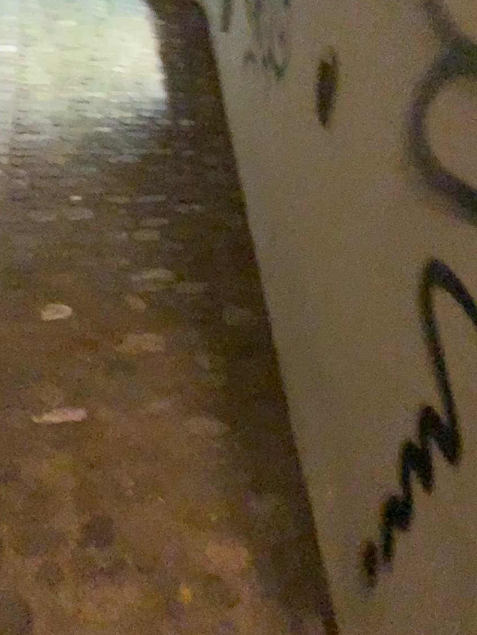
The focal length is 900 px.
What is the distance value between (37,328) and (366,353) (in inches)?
39.1

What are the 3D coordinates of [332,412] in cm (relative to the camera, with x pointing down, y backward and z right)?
(17, -162, 17)

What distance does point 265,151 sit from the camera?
2.57 metres

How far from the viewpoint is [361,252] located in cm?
143

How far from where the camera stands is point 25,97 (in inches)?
136

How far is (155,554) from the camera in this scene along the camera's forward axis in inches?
60.8

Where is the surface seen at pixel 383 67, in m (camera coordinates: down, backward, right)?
(-0.37, -1.30, 0.21)

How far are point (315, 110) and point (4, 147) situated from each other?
1546 millimetres

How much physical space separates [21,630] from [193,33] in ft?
11.4

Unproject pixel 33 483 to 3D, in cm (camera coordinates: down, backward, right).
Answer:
(31, -168, -38)

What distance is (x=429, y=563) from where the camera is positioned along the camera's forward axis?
1015mm

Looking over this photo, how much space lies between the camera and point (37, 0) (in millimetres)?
4707

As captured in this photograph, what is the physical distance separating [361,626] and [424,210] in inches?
26.0

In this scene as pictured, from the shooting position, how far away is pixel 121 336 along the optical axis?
2.11 meters

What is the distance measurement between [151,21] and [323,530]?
3.49 metres

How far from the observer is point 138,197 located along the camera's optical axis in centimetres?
276

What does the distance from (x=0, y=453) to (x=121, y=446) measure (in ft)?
0.77

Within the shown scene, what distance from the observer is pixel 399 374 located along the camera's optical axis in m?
1.16
